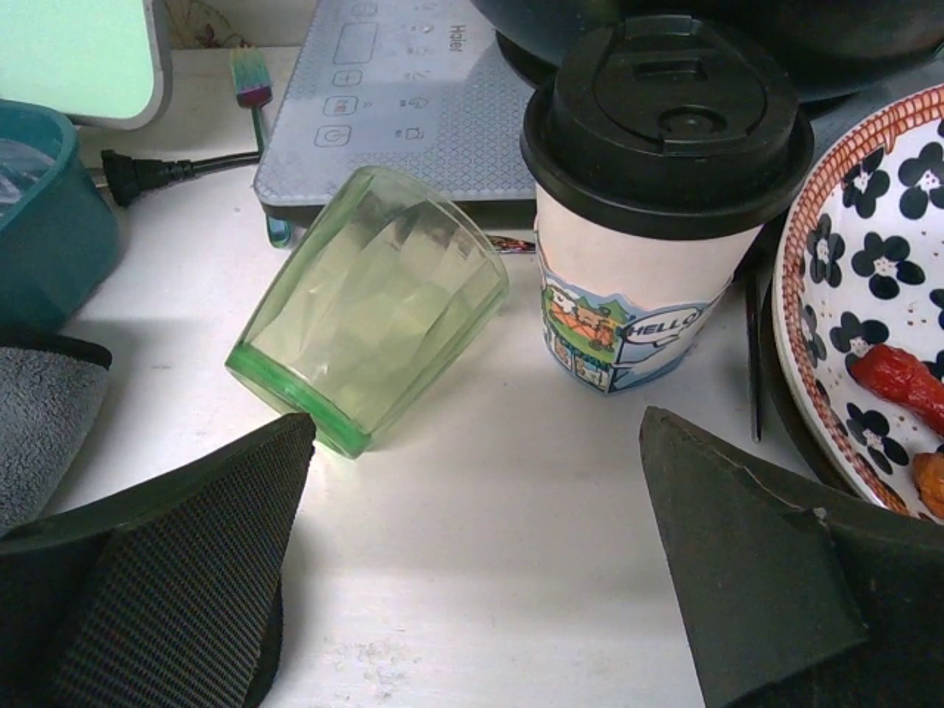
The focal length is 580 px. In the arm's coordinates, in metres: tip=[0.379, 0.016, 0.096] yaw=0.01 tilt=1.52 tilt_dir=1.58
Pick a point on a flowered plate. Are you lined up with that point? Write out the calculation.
Flowered plate: pixel (870, 295)
Going straight down, the gripper lands at: (474, 542)
Offset right in the image ≈ 0.157 m
Offset up in the image ≈ 0.077 m
Image right, in the arm's axes = (cos(yaw), sin(yaw)) = (cos(0.01), sin(0.01)) = (1.000, 0.010)
Image up, in the arm's axes = (-sin(yaw), cos(yaw)) = (-0.010, 1.000)
Move = offset right * image right + offset up * image up = 0.157 * (1.000, 0.010) + 0.077 * (-0.010, 1.000) = (0.156, 0.079) m
Goal = tip + move = (0.379, 0.016) + (0.156, 0.079) = (0.535, 0.095) m
Distance to move = sqrt(0.156^2 + 0.079^2) = 0.175 m
Lined up (within 0.02 m)? 0.175 >= 0.02, so no
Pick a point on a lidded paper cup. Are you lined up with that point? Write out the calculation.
Lidded paper cup: pixel (655, 207)
Going straight down, the gripper lands at: (474, 542)
Offset right in the image ≈ 0.057 m
Offset up in the image ≈ 0.053 m
Image right, in the arm's axes = (cos(yaw), sin(yaw)) = (cos(0.01), sin(0.01)) = (1.000, 0.010)
Image up, in the arm's axes = (-sin(yaw), cos(yaw)) = (-0.010, 1.000)
Move = offset right * image right + offset up * image up = 0.057 * (1.000, 0.010) + 0.053 * (-0.010, 1.000) = (0.056, 0.054) m
Goal = tip + move = (0.379, 0.016) + (0.056, 0.054) = (0.435, 0.070) m
Distance to move = sqrt(0.056^2 + 0.054^2) = 0.078 m
Lined up (within 0.02 m)? 0.078 >= 0.02, so no
